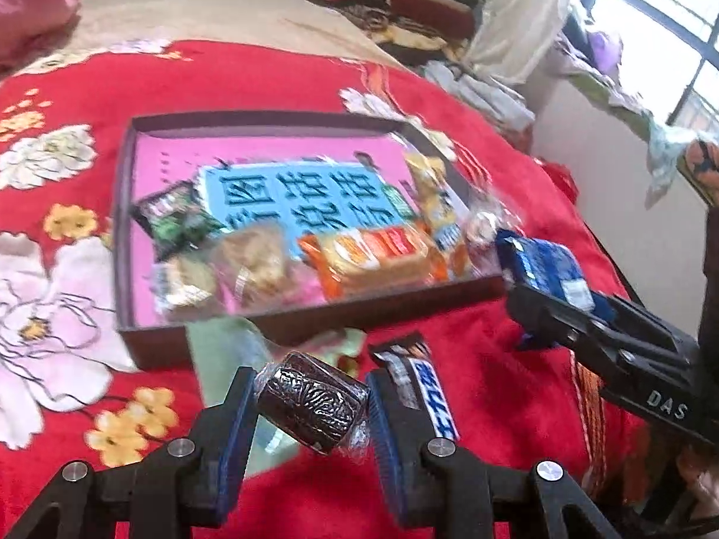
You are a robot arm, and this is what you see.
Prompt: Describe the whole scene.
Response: A shallow, dark-rimmed box with a pink inside holds several wrapped snacks on a red flowered blanket. In front, a black gripper holds a dark brown item in clear wrapping, and another gripper at the right holds a blue packet. Piled fabric and a bright window are in the background.

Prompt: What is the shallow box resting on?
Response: The shallow box is resting on a red floral blanket.

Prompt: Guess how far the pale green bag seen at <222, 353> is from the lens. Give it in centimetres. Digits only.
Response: 17

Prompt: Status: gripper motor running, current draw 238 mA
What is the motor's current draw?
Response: 238 mA

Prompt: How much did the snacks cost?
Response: I can't tell from the photo.

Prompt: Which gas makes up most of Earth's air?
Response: Nitrogen

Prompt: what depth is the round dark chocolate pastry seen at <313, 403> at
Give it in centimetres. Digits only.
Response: 11

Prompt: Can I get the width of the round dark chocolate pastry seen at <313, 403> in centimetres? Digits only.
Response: 4

